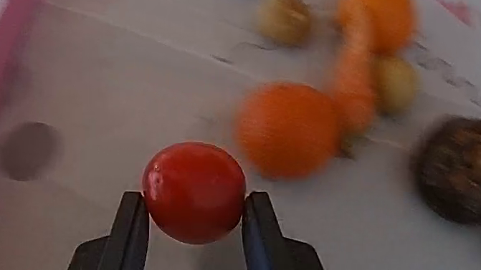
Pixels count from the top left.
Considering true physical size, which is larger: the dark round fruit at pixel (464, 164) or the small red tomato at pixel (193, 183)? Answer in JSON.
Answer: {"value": "dark round fruit"}
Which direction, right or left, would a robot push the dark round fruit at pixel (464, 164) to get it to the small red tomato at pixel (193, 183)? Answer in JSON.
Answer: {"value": "left"}
